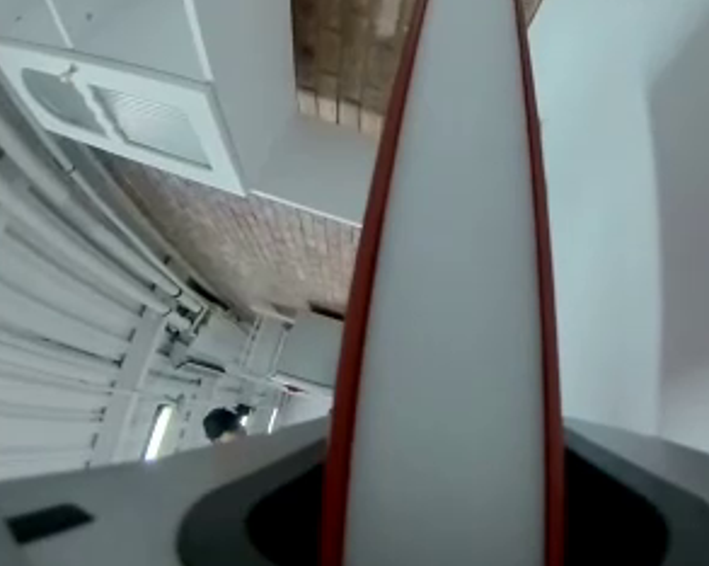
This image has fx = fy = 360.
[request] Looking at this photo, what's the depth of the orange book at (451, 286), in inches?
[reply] Looks like 3.3 inches.
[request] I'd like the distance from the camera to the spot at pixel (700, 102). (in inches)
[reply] It's 6.2 inches away.
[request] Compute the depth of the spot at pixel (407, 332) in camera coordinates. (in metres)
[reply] About 0.084 metres from the camera.
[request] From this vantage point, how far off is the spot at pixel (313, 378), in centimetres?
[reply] 272.7 centimetres from the camera.
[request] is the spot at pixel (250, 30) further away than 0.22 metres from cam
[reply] yep
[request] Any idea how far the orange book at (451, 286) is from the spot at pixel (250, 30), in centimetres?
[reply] About 63.2 centimetres.
